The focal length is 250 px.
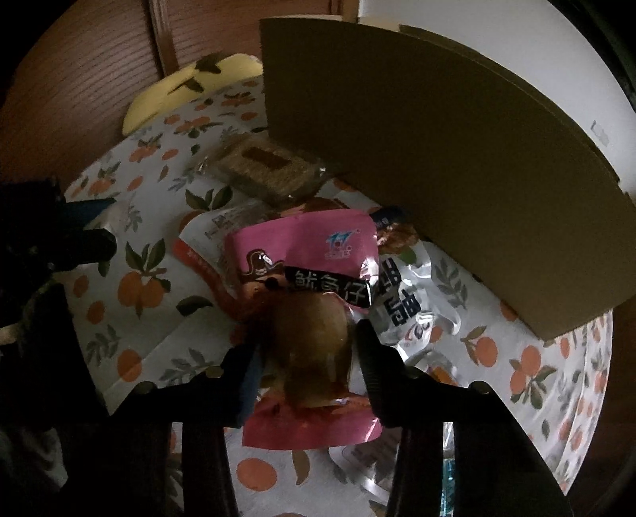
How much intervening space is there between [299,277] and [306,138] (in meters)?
0.12

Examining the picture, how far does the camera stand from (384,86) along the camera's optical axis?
0.332 feet

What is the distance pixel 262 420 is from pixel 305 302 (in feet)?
0.19

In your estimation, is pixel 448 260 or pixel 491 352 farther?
pixel 448 260

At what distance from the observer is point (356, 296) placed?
11.5 centimetres

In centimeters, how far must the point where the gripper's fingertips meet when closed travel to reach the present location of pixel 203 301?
6.8

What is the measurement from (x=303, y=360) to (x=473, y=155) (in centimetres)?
12.6

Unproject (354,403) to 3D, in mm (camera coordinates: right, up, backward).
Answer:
(17, -57, -88)

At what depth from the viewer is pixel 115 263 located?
0.477 ft

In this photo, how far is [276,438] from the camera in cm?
8.5

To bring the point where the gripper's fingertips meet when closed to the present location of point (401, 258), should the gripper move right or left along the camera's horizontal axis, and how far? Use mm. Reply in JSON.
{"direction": "right", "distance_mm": 51}

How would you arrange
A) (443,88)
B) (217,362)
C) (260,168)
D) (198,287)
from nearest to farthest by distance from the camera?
1. (443,88)
2. (217,362)
3. (198,287)
4. (260,168)

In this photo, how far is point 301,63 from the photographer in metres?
0.12

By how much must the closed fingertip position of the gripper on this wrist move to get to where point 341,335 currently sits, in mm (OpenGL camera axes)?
(11, 7, 32)

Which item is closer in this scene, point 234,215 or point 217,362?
point 217,362

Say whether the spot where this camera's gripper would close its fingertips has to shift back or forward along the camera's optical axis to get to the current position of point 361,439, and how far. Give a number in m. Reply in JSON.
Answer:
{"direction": "back", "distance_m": 0.047}

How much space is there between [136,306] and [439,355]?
194mm

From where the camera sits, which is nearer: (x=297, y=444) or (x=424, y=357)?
(x=297, y=444)

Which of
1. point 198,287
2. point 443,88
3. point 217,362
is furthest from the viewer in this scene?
point 198,287

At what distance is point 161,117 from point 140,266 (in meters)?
0.26

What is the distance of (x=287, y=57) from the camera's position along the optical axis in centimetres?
12.1

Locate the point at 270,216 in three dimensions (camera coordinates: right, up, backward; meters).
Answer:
(-0.024, 0.028, -0.143)

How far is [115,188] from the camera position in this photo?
7.33 inches

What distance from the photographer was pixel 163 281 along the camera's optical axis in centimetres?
14.1

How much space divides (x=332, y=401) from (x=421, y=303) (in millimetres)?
70

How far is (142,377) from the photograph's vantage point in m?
0.11

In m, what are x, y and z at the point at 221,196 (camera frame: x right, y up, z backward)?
(-0.070, 0.053, -0.177)
